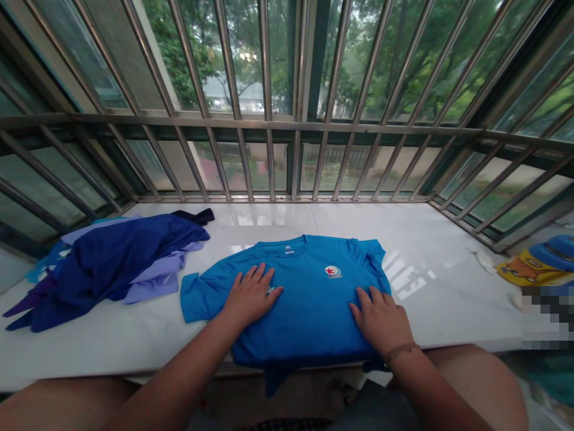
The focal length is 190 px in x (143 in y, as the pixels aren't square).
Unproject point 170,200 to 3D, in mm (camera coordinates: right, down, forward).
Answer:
(-528, -95, 884)

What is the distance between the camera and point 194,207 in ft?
2.790

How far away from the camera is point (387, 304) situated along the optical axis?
42.2cm

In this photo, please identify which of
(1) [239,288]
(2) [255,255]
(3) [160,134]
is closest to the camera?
(1) [239,288]

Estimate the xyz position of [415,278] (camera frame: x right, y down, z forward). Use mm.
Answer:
(808, 523, 1131)

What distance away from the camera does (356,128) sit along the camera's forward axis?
614 millimetres

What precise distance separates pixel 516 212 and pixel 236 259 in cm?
105.6

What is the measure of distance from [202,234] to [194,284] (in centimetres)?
22.1

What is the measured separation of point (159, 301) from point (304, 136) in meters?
0.820

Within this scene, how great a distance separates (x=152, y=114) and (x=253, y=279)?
0.762 metres

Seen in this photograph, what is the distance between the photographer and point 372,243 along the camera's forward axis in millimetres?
650

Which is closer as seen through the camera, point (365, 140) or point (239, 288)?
point (239, 288)

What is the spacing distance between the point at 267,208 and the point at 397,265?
1.036 m

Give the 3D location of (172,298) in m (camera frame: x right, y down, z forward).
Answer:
(-0.283, 0.274, 0.498)

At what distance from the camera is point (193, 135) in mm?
722

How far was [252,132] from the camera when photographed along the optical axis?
27.09 inches

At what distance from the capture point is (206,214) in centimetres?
79.7

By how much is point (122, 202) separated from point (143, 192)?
0.107 meters

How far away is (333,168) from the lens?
5.533m

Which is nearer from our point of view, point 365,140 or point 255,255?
point 255,255

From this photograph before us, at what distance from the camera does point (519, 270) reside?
0.498 m

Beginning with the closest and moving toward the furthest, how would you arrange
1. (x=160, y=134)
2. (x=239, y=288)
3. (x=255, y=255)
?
(x=239, y=288), (x=255, y=255), (x=160, y=134)
